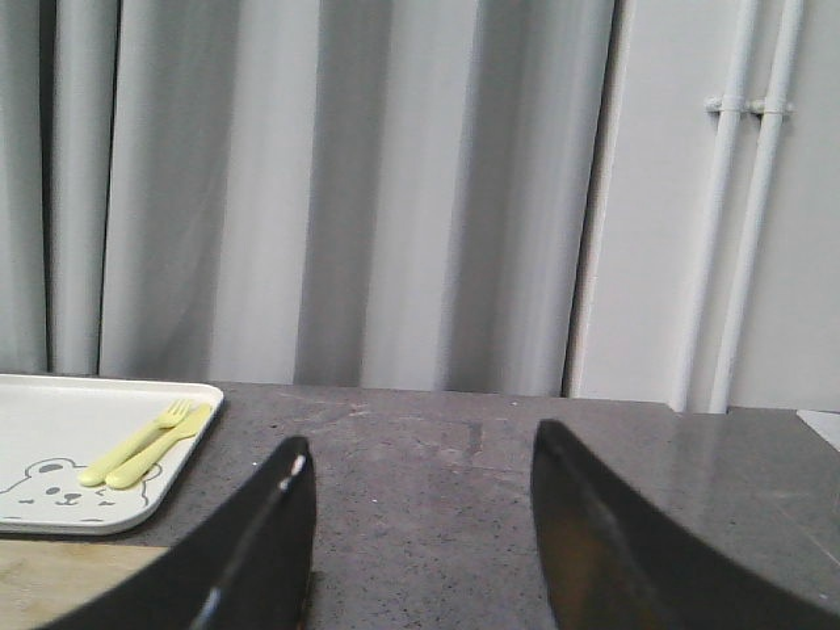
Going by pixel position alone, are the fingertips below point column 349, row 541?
No.
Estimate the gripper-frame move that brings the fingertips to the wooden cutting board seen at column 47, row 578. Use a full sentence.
The move that takes the tool tip to the wooden cutting board seen at column 47, row 578, in its own frame, is 22.1 cm left, 21.7 cm down and 20.2 cm forward.
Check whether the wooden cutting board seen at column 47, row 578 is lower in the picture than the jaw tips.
Yes.
